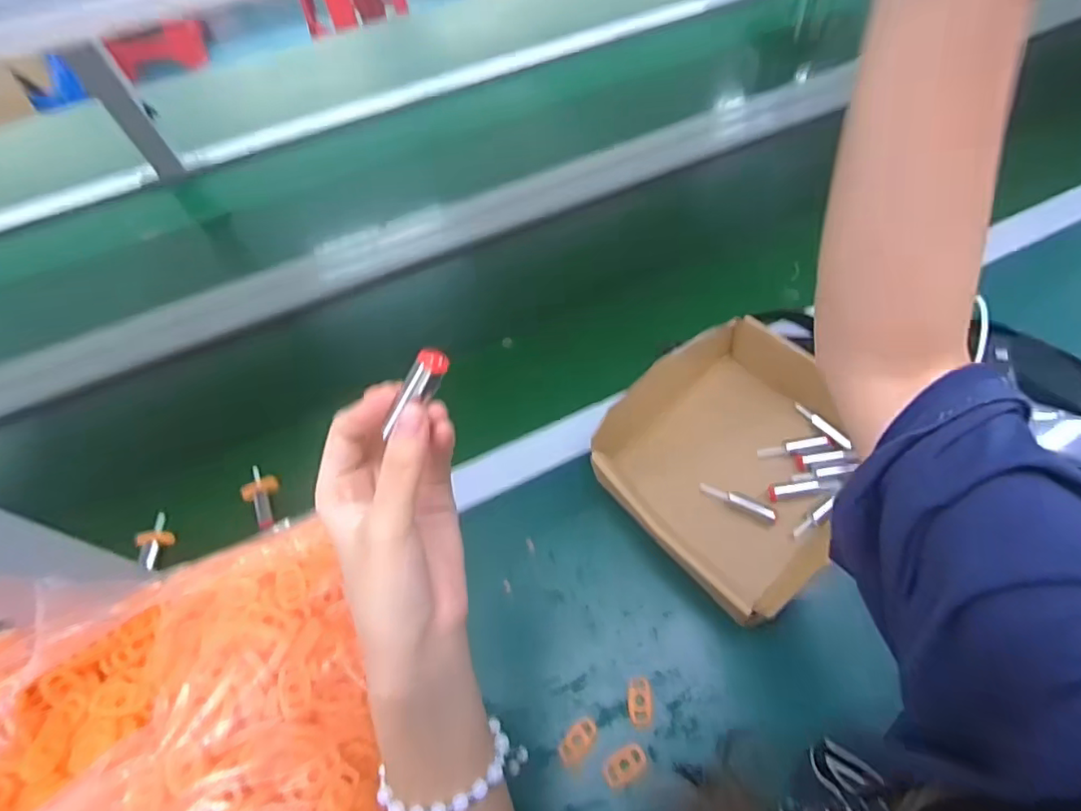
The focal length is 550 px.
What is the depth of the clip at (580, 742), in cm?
41.0
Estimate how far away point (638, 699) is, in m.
0.417
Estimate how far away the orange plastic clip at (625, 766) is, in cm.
39.8
